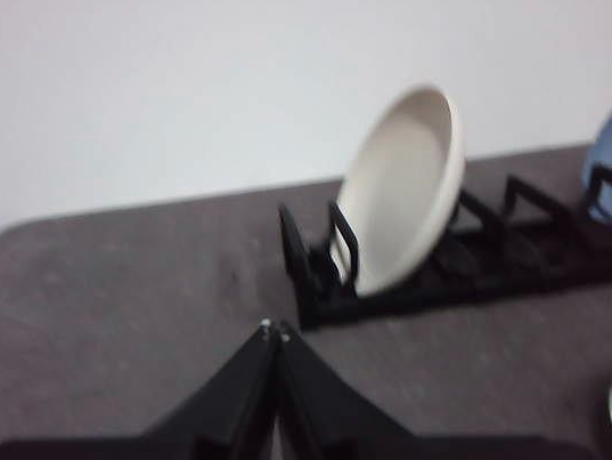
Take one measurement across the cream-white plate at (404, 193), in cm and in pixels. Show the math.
True span: about 18.7 cm
Opposite edges: (358, 296), (440, 90)
Apparent span = sqrt((440 - 358)^2 + (296 - 90)^2) = 222 px
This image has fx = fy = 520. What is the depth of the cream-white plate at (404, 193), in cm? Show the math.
Distance from the camera = focal length * true span / apparent span = 520 * 18.7 / 222 = 43.8 cm
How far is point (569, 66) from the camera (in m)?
0.792
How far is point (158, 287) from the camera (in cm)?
55.6
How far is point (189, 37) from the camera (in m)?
0.719
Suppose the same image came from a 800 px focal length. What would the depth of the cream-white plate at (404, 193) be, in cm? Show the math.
Distance from the camera = focal length * true span / apparent span = 800 * 18.7 / 222 = 67.4 cm
